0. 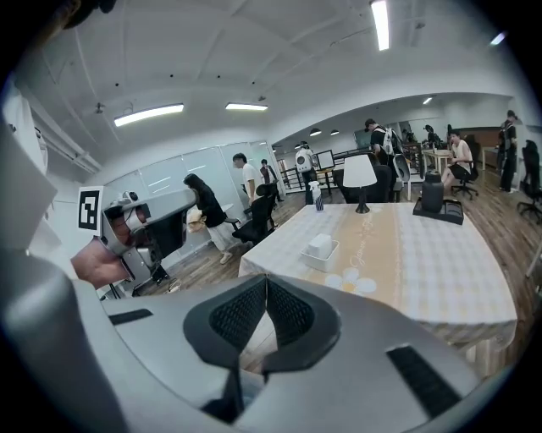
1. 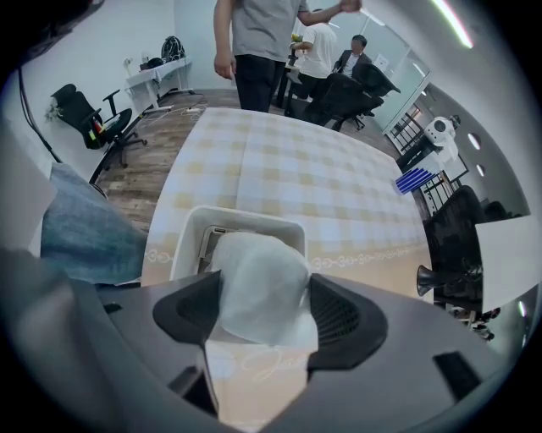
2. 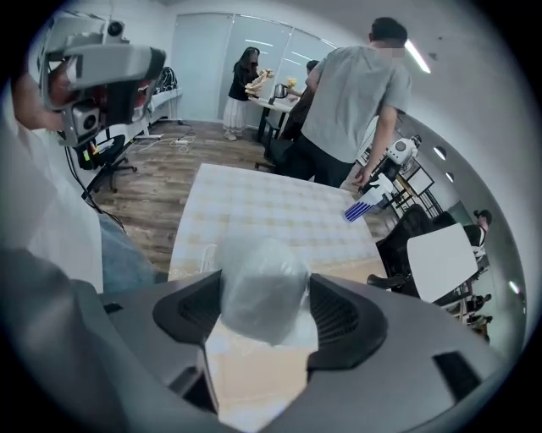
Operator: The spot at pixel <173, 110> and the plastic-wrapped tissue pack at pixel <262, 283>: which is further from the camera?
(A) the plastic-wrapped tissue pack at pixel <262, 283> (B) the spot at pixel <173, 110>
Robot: (B) the spot at pixel <173, 110>
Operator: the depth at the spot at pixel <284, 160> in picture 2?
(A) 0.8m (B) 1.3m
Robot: (B) 1.3m
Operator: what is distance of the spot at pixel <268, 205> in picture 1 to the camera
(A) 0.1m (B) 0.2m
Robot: (B) 0.2m
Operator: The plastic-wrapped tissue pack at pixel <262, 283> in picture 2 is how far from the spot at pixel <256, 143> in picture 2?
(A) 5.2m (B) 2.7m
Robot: (B) 2.7m
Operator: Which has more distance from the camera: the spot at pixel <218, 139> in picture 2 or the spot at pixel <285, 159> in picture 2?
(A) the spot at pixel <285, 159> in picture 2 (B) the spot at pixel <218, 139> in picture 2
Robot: (B) the spot at pixel <218, 139> in picture 2
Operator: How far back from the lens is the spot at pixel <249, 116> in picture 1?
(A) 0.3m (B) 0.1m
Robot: (A) 0.3m
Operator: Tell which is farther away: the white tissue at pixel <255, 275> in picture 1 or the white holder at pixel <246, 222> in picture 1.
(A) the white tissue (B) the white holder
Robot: (B) the white holder
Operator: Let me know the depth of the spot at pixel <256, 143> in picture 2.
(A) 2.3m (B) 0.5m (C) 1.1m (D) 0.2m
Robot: (A) 2.3m
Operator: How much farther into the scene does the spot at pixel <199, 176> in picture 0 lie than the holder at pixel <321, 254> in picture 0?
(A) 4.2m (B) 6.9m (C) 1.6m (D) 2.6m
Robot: (D) 2.6m
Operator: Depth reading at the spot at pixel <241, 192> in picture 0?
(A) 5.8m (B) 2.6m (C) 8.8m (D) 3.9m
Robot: (D) 3.9m
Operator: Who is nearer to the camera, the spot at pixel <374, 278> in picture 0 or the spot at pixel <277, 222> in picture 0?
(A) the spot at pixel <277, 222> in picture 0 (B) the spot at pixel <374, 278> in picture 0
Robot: (B) the spot at pixel <374, 278> in picture 0
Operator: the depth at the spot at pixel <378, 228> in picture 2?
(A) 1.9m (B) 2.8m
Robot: (A) 1.9m
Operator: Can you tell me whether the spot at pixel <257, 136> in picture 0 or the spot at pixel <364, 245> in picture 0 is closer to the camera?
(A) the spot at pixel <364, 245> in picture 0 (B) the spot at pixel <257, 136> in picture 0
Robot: (A) the spot at pixel <364, 245> in picture 0
